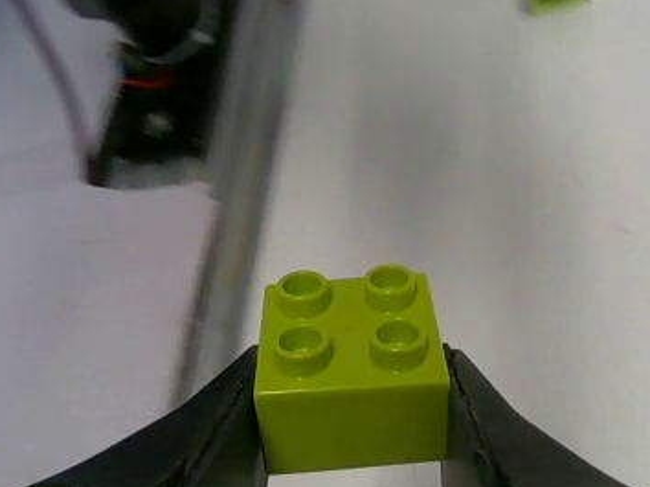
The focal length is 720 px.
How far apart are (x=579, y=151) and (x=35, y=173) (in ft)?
1.310

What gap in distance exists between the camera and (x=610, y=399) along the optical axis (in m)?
0.297

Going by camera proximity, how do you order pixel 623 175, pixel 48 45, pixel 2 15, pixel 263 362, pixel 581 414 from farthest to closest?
pixel 2 15, pixel 48 45, pixel 623 175, pixel 581 414, pixel 263 362

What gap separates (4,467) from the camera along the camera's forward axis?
0.440 m

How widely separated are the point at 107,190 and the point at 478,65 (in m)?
0.266

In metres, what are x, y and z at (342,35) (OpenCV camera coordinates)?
(0.012, -0.135, 0.480)

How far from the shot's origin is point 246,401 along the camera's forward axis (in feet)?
0.381

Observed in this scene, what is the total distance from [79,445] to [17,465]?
0.155 ft

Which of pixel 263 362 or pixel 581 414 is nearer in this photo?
pixel 263 362

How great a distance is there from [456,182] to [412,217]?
0.030m

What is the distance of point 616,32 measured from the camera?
1.251 feet

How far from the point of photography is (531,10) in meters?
0.415

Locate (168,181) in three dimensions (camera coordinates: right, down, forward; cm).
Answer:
(-10.2, -4.0, 48.8)

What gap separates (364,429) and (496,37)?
346mm

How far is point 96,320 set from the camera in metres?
0.460

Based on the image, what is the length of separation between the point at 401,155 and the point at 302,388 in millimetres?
307

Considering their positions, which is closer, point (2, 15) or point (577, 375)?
point (577, 375)

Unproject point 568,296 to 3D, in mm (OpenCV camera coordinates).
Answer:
(114, 25, 327)

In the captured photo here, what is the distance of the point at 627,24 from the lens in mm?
380

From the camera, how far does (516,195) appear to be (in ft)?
1.196

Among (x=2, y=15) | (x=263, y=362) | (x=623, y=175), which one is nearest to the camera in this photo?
(x=263, y=362)

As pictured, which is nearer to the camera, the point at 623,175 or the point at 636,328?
the point at 636,328

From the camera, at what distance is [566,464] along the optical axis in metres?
0.086
